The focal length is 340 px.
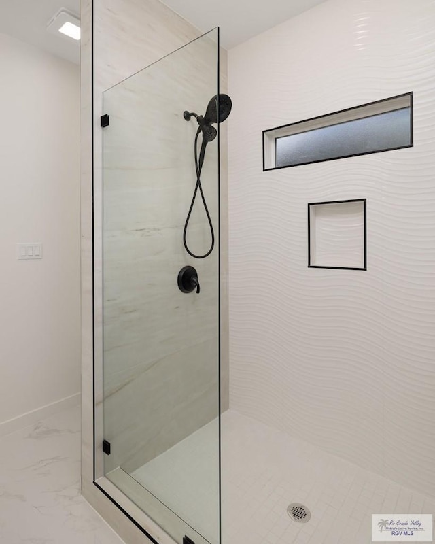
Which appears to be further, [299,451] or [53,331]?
[53,331]

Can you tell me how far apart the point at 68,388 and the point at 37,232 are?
1.17m

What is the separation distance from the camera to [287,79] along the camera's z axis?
6.79ft

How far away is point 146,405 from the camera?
57.9 inches

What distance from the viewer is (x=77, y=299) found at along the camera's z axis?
2564mm

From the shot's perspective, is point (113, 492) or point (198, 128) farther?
point (113, 492)

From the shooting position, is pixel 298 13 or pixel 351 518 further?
pixel 298 13

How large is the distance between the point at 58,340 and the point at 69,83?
1861mm

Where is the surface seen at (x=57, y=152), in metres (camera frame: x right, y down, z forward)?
(-1.14, -0.85, 2.40)

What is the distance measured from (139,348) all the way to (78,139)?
1.81 metres

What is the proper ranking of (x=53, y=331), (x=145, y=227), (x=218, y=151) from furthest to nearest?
(x=53, y=331) → (x=145, y=227) → (x=218, y=151)

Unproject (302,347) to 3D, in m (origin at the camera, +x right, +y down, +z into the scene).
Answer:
(0.52, 0.46, 2.07)

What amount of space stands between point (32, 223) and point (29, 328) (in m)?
0.71

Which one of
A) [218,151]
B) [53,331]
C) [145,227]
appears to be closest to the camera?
[218,151]

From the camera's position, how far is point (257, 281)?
89.5 inches

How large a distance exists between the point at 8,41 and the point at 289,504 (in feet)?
9.96

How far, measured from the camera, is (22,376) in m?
2.26

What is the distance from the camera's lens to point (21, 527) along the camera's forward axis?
1.44m

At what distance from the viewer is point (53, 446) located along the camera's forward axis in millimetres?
2027

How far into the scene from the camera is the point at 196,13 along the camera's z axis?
1965mm

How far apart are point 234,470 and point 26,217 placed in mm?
2030

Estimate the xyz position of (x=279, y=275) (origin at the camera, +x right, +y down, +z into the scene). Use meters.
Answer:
(0.40, 0.02, 2.17)

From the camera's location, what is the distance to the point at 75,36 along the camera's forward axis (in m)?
2.01
